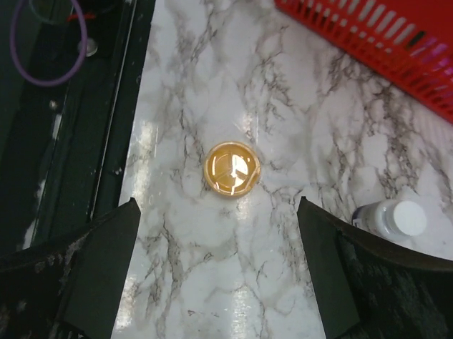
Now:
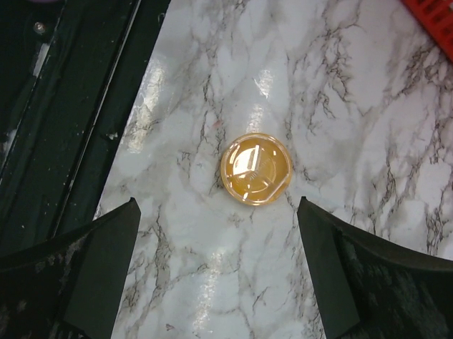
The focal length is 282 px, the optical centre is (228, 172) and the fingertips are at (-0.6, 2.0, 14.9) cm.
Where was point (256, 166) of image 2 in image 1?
[231, 166]
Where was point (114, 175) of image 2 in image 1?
[124, 198]
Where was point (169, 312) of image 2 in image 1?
[188, 300]
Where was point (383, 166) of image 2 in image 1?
[333, 147]
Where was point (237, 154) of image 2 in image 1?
[215, 161]
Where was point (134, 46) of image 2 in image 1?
[123, 103]
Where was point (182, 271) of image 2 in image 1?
[192, 262]
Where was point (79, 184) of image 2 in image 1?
[97, 213]
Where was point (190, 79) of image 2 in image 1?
[168, 116]
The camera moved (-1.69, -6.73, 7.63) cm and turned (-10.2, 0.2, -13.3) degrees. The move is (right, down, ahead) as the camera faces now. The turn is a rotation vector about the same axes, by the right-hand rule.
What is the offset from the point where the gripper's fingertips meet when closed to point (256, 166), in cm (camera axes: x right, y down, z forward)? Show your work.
In image 1: (231, 166)
Lens distortion: small
With the camera's turn undone = (231, 166) rotated by (10.2, -0.2, 13.3) degrees = (237, 116)
Disparity in y = 116 - 166 = -50 px
Pixels from centre = 116 - 172 = -56 px
Depth = (focal length · move down - pixels from centre · move ahead) / disparity = (282 · (-6.73) - (-56) · 7.63) / (-50) = (-1897.86 - (-427.28)) / (-50) = -1470.58 / (-50) = 29.4 cm
Right of the camera = (x - centre x) · depth / focal length = (256 - 228) · 29.4 / 282 = 2.9 cm
Down from the camera = (y - centre y) · depth / focal length = (166 - 172) · 29.4 / 282 = -0.6 cm
Offset = (right, down, depth) - fingertips = (2.9, -0.6, 29.4) - (-0.6, 2.0, 14.9) = (3.5, -2.6, 14.5) cm
Would the fingertips close on that exact spot? no
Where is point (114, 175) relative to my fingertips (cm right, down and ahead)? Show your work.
In image 1: (124, 198)
Lens distortion: small
With the camera's turn undone = (124, 198) rotated by (10.2, -0.2, 13.3) degrees = (125, 123)
Disparity in y = 123 - 175 = -52 px
Pixels from centre = 123 - 172 = -49 px
Depth = (focal length · move down - pixels from centre · move ahead) / disparity = (282 · (-6.73) - (-49) · 7.63) / (-52) = (-1897.86 - (-373.87)) / (-52) = -1523.99 / (-52) = 29.3 cm
Right of the camera = (x - centre x) · depth / focal length = (114 - 228) · 29.3 / 282 = -11.8 cm
Down from the camera = (y - centre y) · depth / focal length = (175 - 172) · 29.3 / 282 = 0.3 cm
Offset = (right, down, depth) - fingertips = (-11.8, 0.3, 29.3) - (-0.6, 2.0, 14.9) = (-11.2, -1.7, 14.4) cm
Would the fingertips close on that exact spot? no
